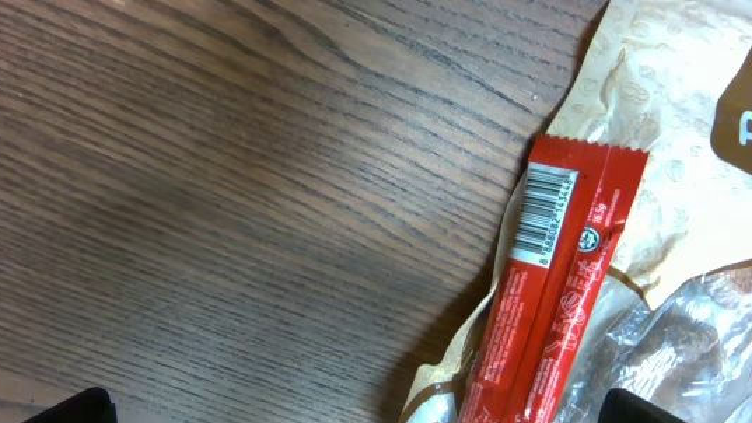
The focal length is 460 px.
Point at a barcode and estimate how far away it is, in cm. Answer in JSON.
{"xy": [549, 181], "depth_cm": 14.9}
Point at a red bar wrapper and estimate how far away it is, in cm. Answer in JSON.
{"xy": [583, 175], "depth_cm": 14.4}
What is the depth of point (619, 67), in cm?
14.2
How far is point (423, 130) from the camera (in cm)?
15.4
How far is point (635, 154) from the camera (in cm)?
13.8
